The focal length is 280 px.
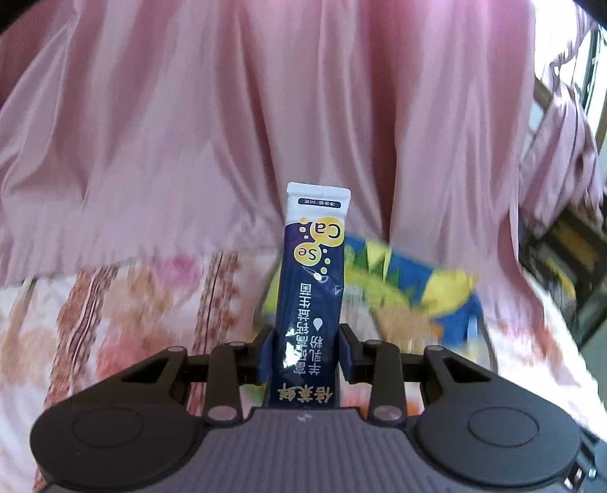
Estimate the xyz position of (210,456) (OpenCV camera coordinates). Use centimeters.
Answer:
(-1.9, 4.0, 4.5)

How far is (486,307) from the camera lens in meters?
0.49

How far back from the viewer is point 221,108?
423 millimetres

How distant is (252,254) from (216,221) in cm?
9.3

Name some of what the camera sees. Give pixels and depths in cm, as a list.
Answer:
- pink curtain (228, 114): 42.5 cm
- blue sachet (311, 288): 15.0 cm

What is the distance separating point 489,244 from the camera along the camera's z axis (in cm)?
54.1

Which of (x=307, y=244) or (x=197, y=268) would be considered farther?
(x=197, y=268)

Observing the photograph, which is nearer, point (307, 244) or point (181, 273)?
point (307, 244)

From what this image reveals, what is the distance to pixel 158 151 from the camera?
406 millimetres

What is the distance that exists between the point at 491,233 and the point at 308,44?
538 millimetres

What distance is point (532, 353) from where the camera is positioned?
15.89 inches

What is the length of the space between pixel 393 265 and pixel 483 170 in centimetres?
29.0

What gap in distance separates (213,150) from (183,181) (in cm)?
8.1

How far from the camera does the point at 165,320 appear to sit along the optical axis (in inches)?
11.76

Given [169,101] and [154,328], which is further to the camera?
[169,101]

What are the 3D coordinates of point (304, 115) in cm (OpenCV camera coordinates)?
(-0.2, -24.2, 41.6)

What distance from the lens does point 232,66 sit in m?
0.34

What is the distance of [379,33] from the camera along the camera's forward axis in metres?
0.35
